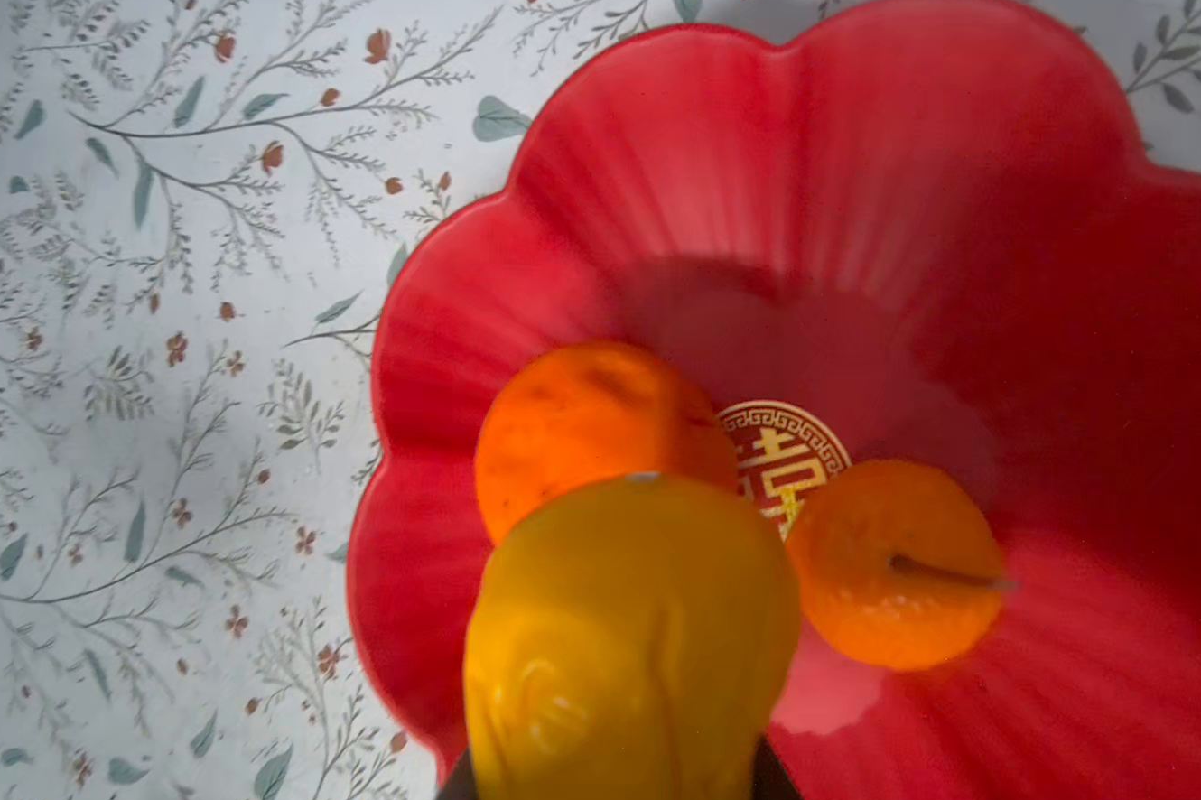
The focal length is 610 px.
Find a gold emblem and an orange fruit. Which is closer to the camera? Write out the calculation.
Gold emblem: pixel (789, 450), depth ≈ 19.7 cm
Orange fruit: pixel (596, 416), depth ≈ 15.0 cm
Compare the depths: 15.0 < 19.7
Closer to the camera: orange fruit
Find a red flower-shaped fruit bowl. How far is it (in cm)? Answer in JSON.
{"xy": [873, 217], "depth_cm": 17.5}
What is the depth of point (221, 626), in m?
0.29
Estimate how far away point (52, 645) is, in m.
0.33
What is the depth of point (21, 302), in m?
0.37
